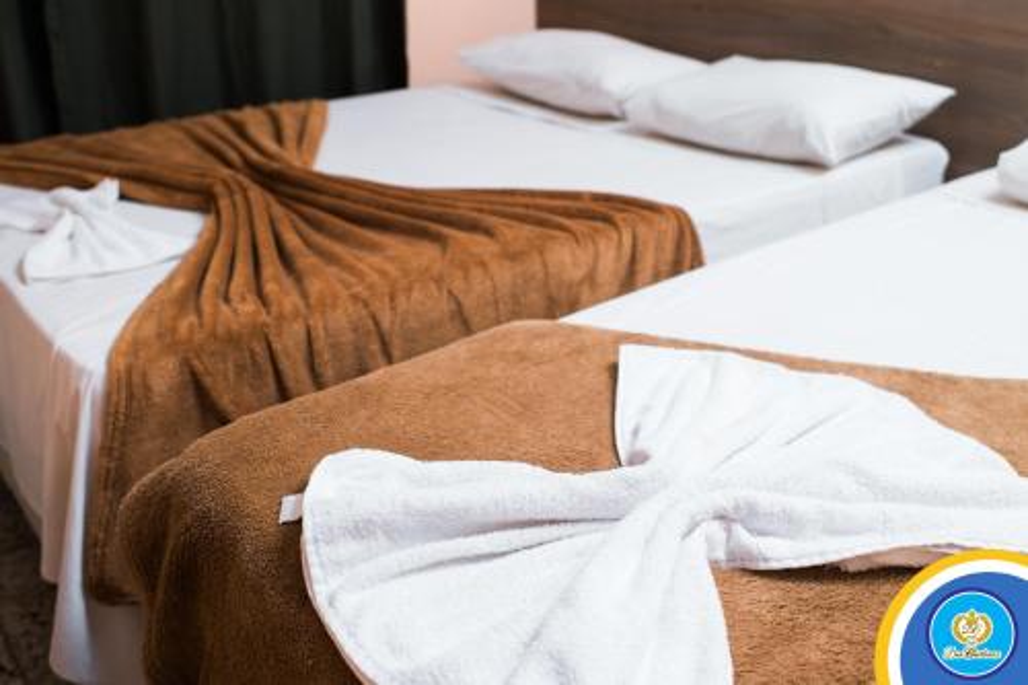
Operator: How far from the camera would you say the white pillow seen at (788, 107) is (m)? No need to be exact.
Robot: About 2.9 m from the camera.
